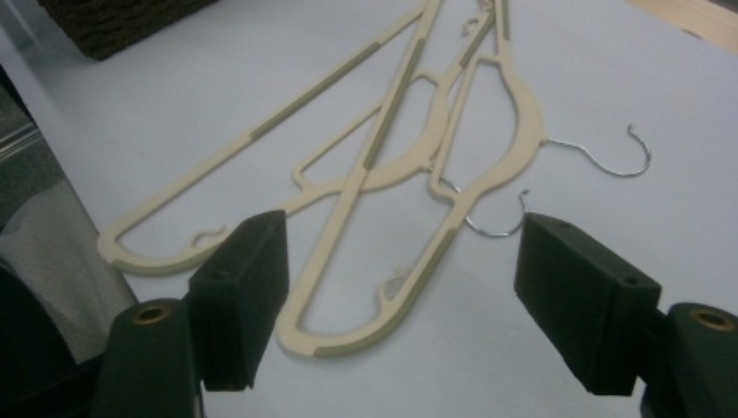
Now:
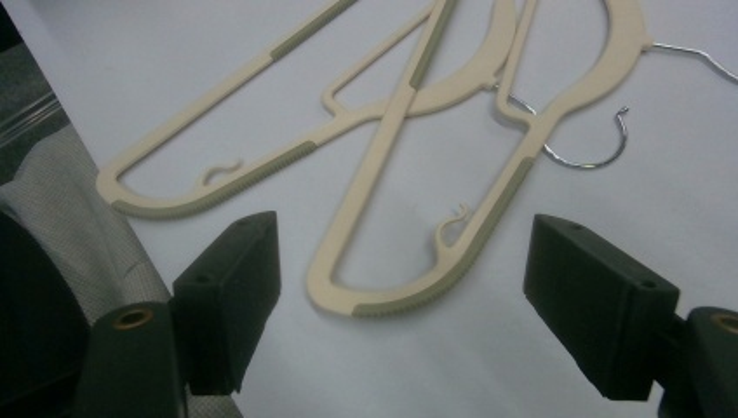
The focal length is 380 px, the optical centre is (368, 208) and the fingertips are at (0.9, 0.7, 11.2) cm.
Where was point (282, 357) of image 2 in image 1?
[258, 391]
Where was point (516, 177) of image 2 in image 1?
[444, 244]
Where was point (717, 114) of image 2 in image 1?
[592, 196]
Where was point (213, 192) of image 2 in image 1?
[200, 253]
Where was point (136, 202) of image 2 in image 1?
[133, 262]
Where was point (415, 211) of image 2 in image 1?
[364, 271]
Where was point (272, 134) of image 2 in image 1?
[250, 204]
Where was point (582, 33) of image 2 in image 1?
[497, 128]
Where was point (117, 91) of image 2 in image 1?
[116, 161]
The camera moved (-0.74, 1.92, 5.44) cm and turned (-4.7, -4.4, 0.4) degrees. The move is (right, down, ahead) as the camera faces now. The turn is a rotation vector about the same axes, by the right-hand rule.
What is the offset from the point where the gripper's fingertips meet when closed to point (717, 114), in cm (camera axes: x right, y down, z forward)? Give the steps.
In image 1: (592, 196)
Lens distortion: small
With the camera's turn undone = (592, 196) rotated by (4.7, 4.4, -0.4) degrees = (635, 161)
Shift in x = 635 − 717 = -82 px
Pixels from centre = 635 − 368 = 267 px
Depth = (focal length × move right − pixels from centre × move ahead) ÷ shift = (380 × (-0.74) − 267 × 5.44) ÷ (-82) = (-281.2 − 1452.48) ÷ (-82) = -1733.68 ÷ (-82) = 21.1 cm
Right of the camera ≈ 19.6 cm
Down from the camera ≈ -5.3 cm
Offset = (right, down, depth) − fingertips = (19.6, -5.3, 21.1) − (0.9, 0.7, 11.2) = (18.7, -6.0, 9.9) cm
Would closing now pinch that exact spot? no
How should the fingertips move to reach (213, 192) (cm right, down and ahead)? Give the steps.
In image 1: (200, 253)
Lens distortion: small
With the camera's turn undone = (200, 253) rotated by (4.7, 4.4, -0.4) degrees = (235, 222)
Shift in y = 222 − 192 = 30 px
Pixels from centre = 222 − 208 = 14 px
Depth = (focal length × move down − pixels from centre × move ahead) ÷ shift = (380 × 1.92 − 14 × 5.44) ÷ 30 = (729.6 − 76.16) ÷ 30 = 653.44 ÷ 30 = 21.8 cm
Right of the camera = (x − centre x) × depth ÷ focal length = (213 − 368) × 21.8 ÷ 380 = -8.9 cm
Down from the camera = (y − centre y) × depth ÷ focal length = (192 − 208) × 21.8 ÷ 380 = -0.9 cm
Offset = (right, down, depth) − fingertips = (-8.9, -0.9, 21.8) − (0.9, 0.7, 11.2) = (-9.8, -1.6, 10.6) cm
Would closing now pinch that exact spot? no
